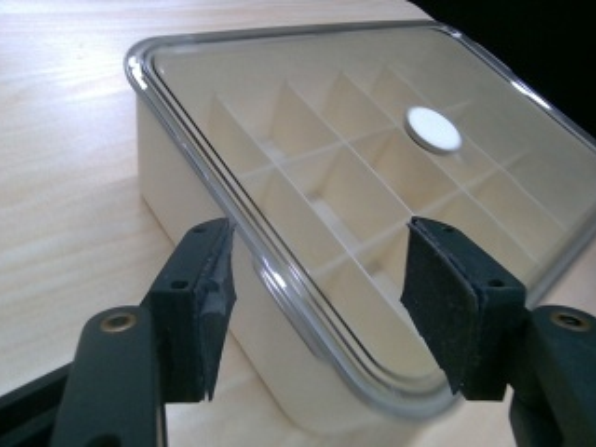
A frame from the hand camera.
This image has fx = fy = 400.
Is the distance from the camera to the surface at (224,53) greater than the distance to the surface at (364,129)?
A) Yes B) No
B
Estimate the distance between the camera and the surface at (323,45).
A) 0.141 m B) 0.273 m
B
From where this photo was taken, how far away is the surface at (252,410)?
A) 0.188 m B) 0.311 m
A
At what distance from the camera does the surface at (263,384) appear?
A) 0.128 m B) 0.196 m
B
